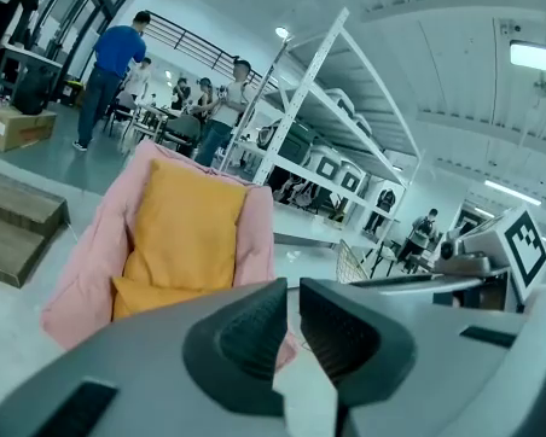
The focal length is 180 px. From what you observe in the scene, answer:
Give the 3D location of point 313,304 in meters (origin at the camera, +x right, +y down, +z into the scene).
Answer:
(0.021, 0.047, 0.095)

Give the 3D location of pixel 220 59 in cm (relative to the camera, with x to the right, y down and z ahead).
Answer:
(-177.3, -485.5, 433.4)

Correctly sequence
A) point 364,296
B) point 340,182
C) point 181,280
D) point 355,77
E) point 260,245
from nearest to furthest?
point 364,296 < point 181,280 < point 260,245 < point 355,77 < point 340,182

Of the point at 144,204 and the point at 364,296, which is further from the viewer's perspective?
the point at 144,204

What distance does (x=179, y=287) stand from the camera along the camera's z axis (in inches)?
20.55

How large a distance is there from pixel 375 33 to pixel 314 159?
5.509ft

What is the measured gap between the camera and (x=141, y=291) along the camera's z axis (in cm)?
43.1

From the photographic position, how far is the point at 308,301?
0.330ft

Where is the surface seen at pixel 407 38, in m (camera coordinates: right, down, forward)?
(1.338, -1.768, 0.990)

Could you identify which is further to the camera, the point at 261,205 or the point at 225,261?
the point at 261,205

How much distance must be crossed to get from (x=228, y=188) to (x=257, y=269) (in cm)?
32.5

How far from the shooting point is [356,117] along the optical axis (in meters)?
1.219

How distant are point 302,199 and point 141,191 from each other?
168.0 centimetres

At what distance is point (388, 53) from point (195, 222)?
8.381ft

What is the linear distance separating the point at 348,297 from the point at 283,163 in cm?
85.3

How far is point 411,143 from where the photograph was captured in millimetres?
1469

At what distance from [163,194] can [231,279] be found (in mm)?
369

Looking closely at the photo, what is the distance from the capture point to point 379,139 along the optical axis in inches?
74.15

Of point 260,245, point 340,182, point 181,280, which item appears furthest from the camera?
point 340,182

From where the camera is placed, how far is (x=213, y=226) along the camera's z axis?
0.614 meters

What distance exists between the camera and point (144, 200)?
0.541 metres

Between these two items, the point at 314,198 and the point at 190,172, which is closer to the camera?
the point at 190,172

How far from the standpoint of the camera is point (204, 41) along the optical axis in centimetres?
386.2
